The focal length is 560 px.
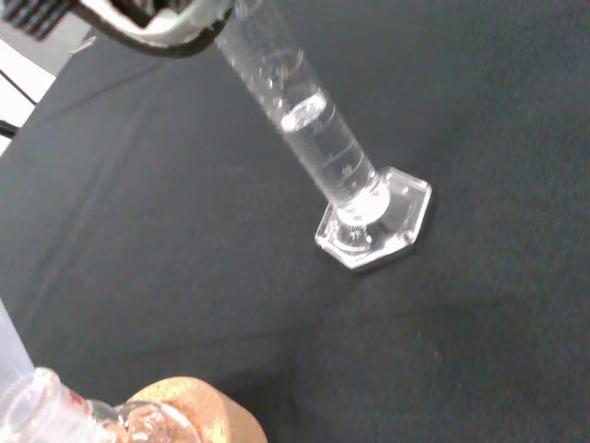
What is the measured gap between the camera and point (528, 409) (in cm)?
19.0

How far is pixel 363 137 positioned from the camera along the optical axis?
333mm

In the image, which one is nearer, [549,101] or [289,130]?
[289,130]

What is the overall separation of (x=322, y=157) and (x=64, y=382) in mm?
210

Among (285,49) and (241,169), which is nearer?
(285,49)

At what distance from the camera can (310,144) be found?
0.775 feet

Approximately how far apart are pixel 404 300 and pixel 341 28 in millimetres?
265

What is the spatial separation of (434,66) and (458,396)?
0.688ft

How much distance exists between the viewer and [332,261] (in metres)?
0.281

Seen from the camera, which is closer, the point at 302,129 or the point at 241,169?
the point at 302,129

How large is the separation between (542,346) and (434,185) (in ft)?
0.332

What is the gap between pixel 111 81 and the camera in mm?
634

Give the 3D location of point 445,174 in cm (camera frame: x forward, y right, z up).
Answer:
(27.9, 7.3, 2.4)

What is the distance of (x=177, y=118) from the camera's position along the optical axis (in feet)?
1.581

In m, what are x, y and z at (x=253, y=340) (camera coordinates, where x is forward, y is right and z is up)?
(0.275, -0.022, -0.057)

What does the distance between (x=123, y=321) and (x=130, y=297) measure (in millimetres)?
17

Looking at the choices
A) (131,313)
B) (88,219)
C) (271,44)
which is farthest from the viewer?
(88,219)

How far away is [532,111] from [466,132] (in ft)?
0.106

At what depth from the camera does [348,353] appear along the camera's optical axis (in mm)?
241

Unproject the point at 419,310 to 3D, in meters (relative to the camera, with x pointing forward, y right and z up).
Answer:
(0.237, 0.051, -0.037)

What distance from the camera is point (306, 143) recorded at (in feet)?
0.774

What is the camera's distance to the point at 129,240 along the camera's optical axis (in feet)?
1.300

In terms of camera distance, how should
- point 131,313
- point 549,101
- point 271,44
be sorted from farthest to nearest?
1. point 131,313
2. point 549,101
3. point 271,44
